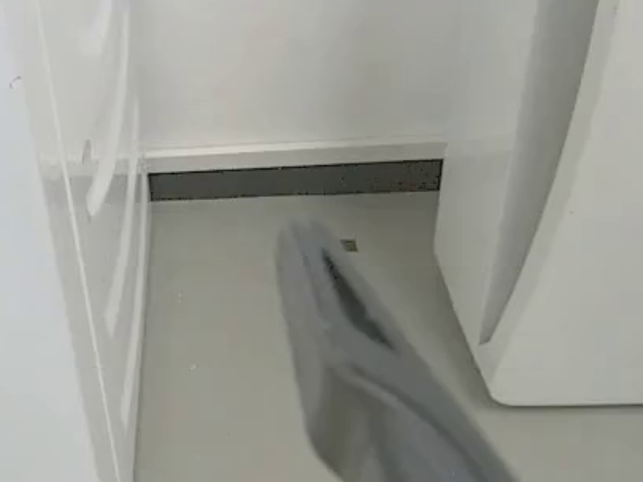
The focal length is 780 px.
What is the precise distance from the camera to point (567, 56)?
21.56 inches

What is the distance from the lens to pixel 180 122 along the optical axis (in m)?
0.90

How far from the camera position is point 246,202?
976mm

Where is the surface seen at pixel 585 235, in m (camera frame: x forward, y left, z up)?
(0.592, -0.171, 0.005)

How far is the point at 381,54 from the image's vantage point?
87.0 cm

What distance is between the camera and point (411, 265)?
88.4cm

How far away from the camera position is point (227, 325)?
0.80m

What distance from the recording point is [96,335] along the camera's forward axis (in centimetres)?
45.7

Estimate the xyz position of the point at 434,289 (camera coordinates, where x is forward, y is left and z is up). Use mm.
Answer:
(855, -108, -47)

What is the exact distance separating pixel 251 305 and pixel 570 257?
32.8cm

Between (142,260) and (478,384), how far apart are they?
1.092 ft

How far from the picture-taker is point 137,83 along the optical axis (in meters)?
0.82

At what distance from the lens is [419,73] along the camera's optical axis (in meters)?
0.89

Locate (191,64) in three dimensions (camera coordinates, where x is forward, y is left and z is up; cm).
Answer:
(85.3, 14.0, 19.6)
